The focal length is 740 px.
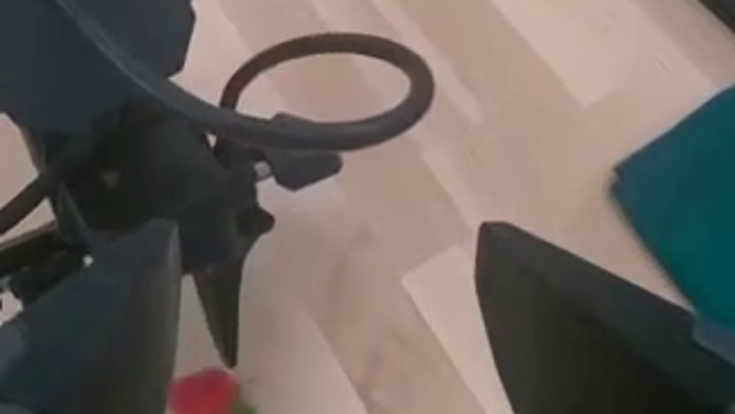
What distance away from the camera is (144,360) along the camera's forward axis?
0.084 meters

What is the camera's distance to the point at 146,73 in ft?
0.669

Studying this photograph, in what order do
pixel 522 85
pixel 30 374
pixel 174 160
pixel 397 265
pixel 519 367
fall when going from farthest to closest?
pixel 522 85, pixel 397 265, pixel 174 160, pixel 519 367, pixel 30 374

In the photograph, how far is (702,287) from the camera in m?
0.383

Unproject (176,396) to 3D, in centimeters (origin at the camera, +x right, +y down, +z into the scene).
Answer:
(-9.2, 9.1, 35.8)

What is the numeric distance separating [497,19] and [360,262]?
172mm

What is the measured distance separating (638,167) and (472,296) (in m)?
0.112

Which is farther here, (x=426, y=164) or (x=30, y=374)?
(x=426, y=164)

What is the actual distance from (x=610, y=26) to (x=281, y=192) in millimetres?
217

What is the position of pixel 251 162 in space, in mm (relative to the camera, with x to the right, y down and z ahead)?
(-48, -18, 301)

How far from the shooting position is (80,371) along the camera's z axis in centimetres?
6.6

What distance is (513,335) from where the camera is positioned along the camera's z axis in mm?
101

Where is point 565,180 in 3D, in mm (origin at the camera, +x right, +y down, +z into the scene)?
(104, -15, 411)

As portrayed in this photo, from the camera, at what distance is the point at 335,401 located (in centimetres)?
37.0

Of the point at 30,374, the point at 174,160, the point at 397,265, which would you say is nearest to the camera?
the point at 30,374

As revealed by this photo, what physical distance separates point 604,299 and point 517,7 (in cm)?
39.9

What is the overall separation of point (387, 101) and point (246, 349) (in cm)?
16.0

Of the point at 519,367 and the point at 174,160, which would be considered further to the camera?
the point at 174,160

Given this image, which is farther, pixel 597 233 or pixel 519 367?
pixel 597 233

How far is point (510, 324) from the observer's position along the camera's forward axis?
0.334 feet

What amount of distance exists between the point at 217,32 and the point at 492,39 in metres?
0.167

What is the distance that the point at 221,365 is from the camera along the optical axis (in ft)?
1.231

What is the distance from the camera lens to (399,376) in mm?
374
